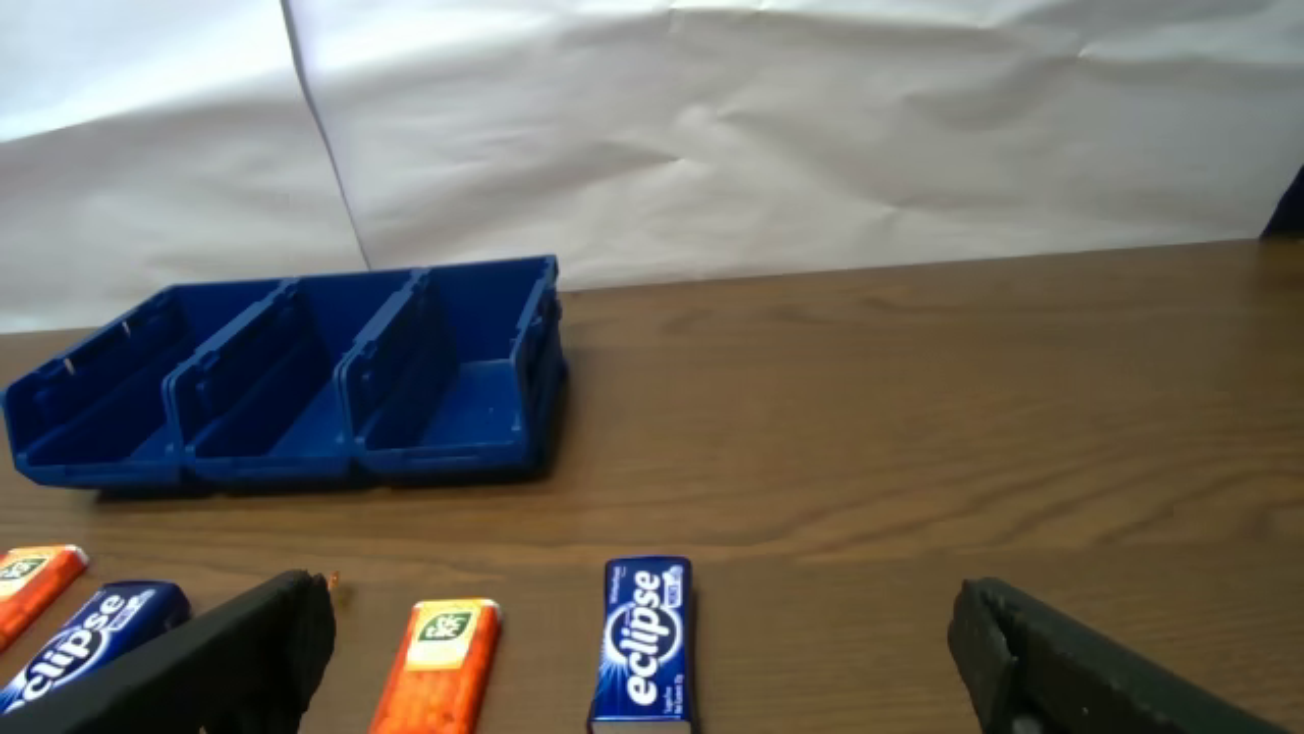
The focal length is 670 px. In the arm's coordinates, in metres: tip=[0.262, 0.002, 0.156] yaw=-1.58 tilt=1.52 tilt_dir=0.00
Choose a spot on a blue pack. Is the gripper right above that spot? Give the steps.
Blue pack: pixel (644, 669)
Going straight down, the gripper lands: below the picture
Offset right in the picture ≈ -0.019 m
Offset up in the picture ≈ 0.090 m
Picture right, in the arm's axes = (cos(yaw), sin(yaw)) = (cos(-1.58), sin(-1.58)) = (-0.009, -1.000)
Picture up, in the arm's axes = (-sin(yaw), cos(yaw)) = (1.000, -0.009)
Move = offset right · picture right + offset up · picture up = -0.019 · (-0.009, -1.000) + 0.090 · (1.000, -0.009) = (0.090, 0.018) m
Target = tip + move = (0.262, 0.002) + (0.090, 0.018) = (0.352, 0.020) m
Length of the move = √(0.090² + 0.018²) = 0.092 m
Lined up (within 0.02 m)? 0.092 ≥ 0.02, so no
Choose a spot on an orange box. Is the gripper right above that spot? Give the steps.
Orange box: pixel (432, 694)
Going straight down, the gripper lands: below the picture
Offset right in the picture ≈ -0.103 m
Offset up in the picture ≈ 0.087 m
Picture right, in the arm's axes = (cos(yaw), sin(yaw)) = (cos(-1.58), sin(-1.58)) = (-0.009, -1.000)
Picture up, in the arm's axes = (-sin(yaw), cos(yaw)) = (1.000, -0.009)
Move = offset right · picture right + offset up · picture up = -0.103 · (-0.009, -1.000) + 0.087 · (1.000, -0.009) = (0.088, 0.102) m
Target = tip + move = (0.262, 0.002) + (0.088, 0.102) = (0.350, 0.104) m
Length of the move = √(0.088² + 0.102²) = 0.135 m
Lined up (within 0.02 m)? 0.135 ≥ 0.02, so no
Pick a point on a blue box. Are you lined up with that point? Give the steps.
Blue box: pixel (377, 376)
Going straight down, the gripper lands: below the picture
Offset right in the picture ≈ -0.179 m
Offset up in the picture ≈ 0.265 m
Picture right, in the arm's axes = (cos(yaw), sin(yaw)) = (cos(-1.58), sin(-1.58)) = (-0.009, -1.000)
Picture up, in the arm's axes = (-sin(yaw), cos(yaw)) = (1.000, -0.009)
Move = offset right · picture right + offset up · picture up = -0.179 · (-0.009, -1.000) + 0.265 · (1.000, -0.009) = (0.267, 0.177) m
Target = tip + move = (0.262, 0.002) + (0.267, 0.177) = (0.529, 0.179) m
Length of the move = √(0.267² + 0.177²) = 0.320 m
Lined up (within 0.02 m)? 0.320 ≥ 0.02, so no
